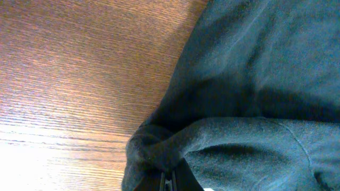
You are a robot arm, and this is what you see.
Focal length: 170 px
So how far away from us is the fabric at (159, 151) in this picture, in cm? 8.5cm.
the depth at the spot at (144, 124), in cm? 16.6cm.
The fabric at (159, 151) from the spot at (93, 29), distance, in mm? 123mm.
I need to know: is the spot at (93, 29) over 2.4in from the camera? Yep.
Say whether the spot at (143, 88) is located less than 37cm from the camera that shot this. Yep.
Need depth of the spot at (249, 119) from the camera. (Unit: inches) 6.9in.
